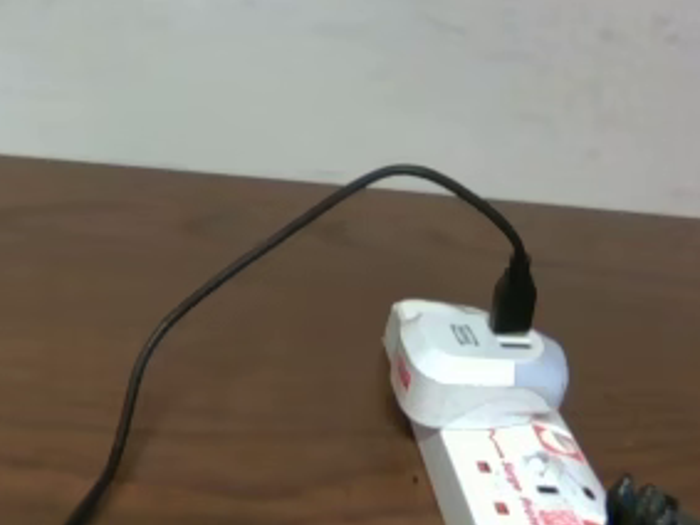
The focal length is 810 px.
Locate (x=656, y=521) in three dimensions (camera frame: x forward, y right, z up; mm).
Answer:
(91, 31, -27)

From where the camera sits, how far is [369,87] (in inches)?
23.70

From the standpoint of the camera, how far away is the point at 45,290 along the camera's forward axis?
1.399ft

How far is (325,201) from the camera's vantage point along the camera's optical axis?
546 millimetres

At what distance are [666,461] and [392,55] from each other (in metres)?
0.33

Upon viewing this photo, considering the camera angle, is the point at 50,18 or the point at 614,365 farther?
the point at 50,18

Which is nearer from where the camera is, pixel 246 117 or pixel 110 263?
pixel 110 263

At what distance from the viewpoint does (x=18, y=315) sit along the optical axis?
402 mm

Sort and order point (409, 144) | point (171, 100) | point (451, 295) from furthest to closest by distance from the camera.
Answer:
point (409, 144) > point (171, 100) > point (451, 295)

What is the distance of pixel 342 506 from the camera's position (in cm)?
33.0

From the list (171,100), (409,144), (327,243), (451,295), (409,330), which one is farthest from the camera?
(409,144)

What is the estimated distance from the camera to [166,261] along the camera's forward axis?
0.48 m

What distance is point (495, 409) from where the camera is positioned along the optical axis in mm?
344

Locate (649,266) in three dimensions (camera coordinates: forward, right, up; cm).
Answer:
(58.5, 19.3, -0.3)

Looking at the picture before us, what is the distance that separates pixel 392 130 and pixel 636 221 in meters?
0.19

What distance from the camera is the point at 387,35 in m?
0.59

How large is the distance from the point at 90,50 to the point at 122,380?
286 millimetres

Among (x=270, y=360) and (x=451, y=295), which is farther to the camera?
(x=451, y=295)

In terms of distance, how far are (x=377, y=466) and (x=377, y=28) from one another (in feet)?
1.11

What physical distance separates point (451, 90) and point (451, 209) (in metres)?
0.09

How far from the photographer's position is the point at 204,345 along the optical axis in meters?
0.41

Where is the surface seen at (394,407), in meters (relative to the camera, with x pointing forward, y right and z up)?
(0.395, 0.020, -0.070)

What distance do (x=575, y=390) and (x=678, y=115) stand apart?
299 mm
